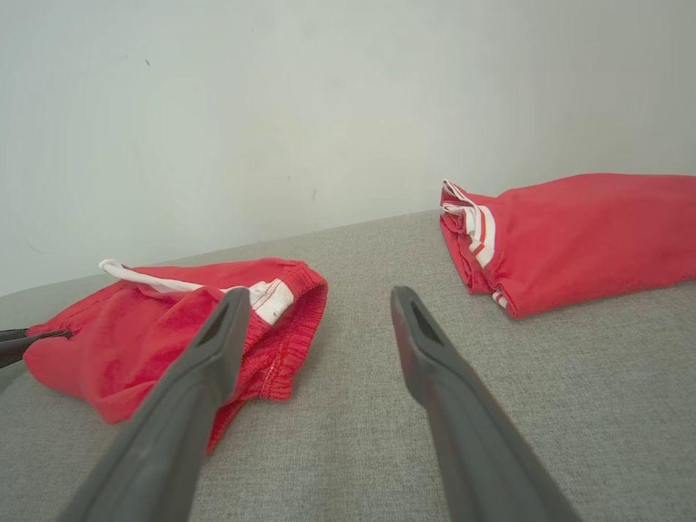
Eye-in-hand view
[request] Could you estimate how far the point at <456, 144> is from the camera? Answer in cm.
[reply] 51.3
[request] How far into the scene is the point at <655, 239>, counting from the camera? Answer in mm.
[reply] 237
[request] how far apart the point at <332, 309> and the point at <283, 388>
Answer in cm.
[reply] 8.2
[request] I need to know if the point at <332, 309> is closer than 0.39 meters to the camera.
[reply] yep
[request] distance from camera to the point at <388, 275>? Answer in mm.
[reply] 296
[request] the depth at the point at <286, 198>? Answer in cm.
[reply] 56.1
